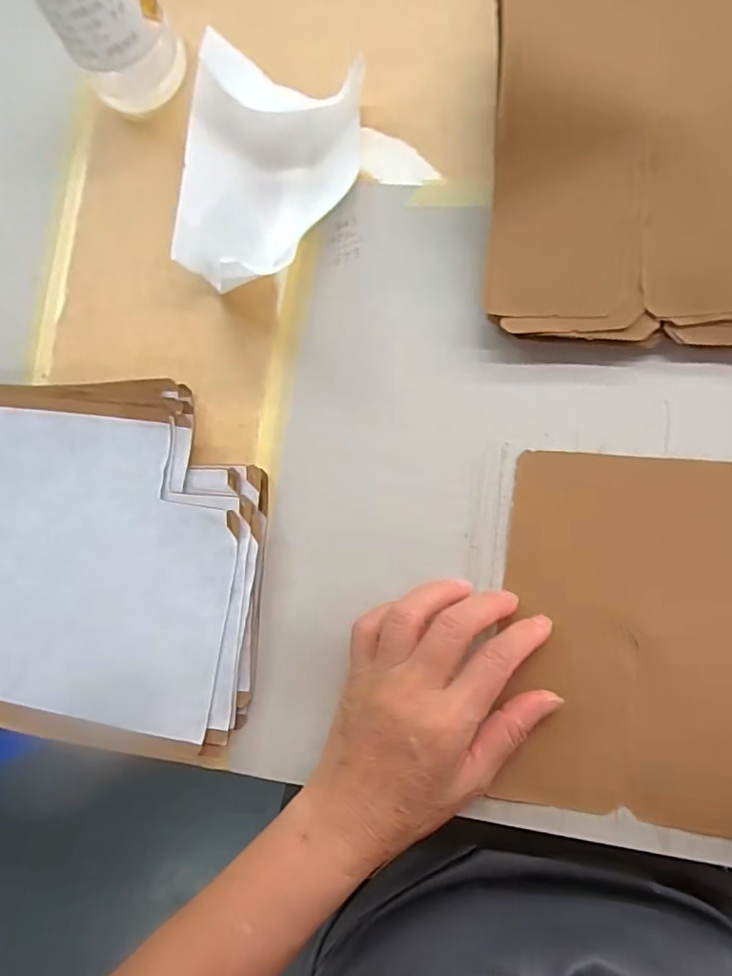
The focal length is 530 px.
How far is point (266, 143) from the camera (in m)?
0.298
